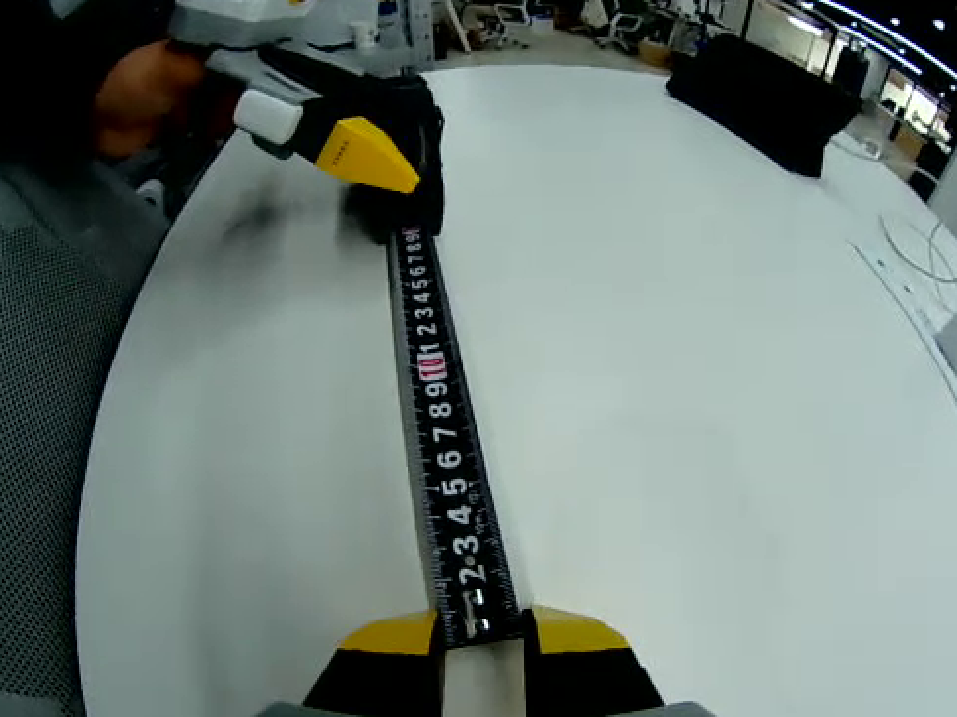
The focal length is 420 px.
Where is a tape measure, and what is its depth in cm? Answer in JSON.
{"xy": [469, 580], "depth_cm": 11.6}
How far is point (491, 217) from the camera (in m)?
0.23
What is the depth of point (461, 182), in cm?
24.9
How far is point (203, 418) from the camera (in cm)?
16.7
